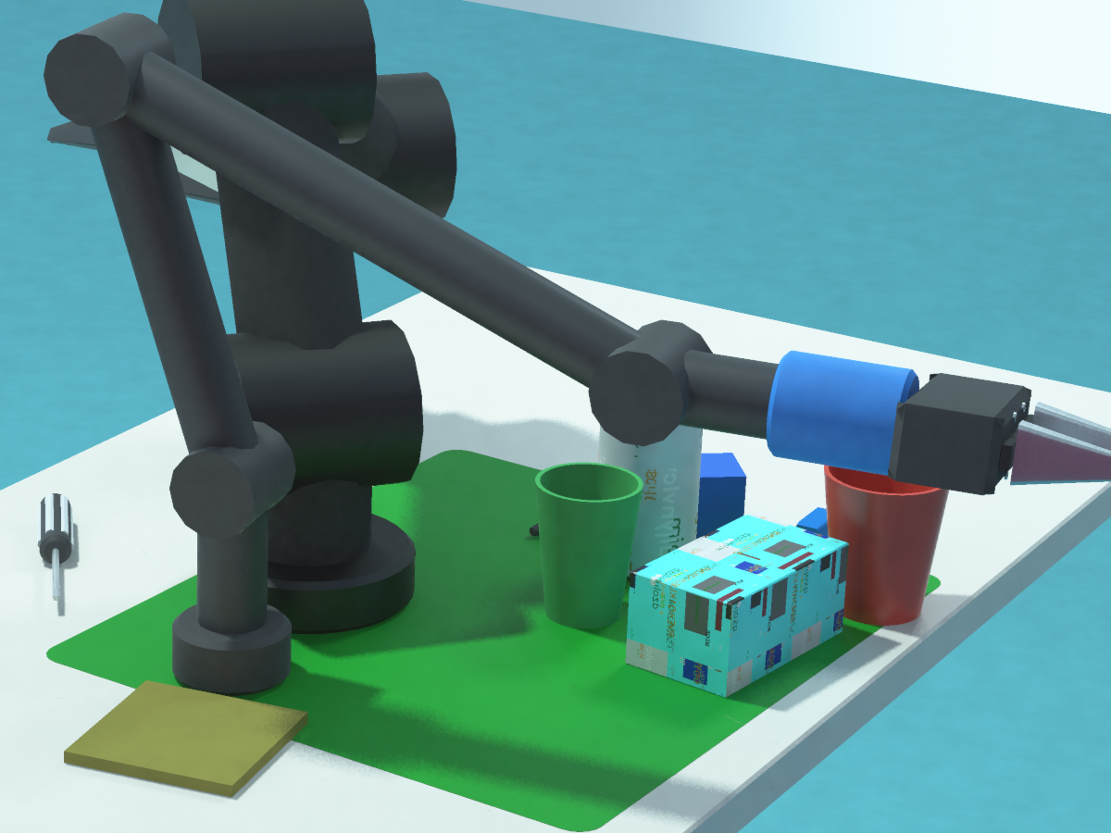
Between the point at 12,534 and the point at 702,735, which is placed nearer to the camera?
the point at 702,735

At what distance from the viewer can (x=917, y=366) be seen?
2.562 meters

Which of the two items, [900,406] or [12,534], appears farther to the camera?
[12,534]

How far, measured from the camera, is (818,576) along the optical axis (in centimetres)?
203.7

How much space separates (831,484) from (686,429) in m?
0.102

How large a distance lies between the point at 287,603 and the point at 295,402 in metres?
0.127

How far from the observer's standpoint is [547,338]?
5.909ft

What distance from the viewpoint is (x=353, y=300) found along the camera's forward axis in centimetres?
205.1

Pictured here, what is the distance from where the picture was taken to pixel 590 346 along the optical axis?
5.887 ft

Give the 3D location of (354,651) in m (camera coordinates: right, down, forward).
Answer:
(-0.123, 0.143, 2.022)

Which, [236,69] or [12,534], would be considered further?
[12,534]

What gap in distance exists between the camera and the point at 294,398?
2.004 meters

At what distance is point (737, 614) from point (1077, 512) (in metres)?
0.415

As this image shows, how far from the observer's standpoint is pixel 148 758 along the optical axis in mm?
1858

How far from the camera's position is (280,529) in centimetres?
204.8

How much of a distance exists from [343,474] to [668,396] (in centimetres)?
32.6

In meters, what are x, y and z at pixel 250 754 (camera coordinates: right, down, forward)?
(-0.171, 0.190, 1.867)
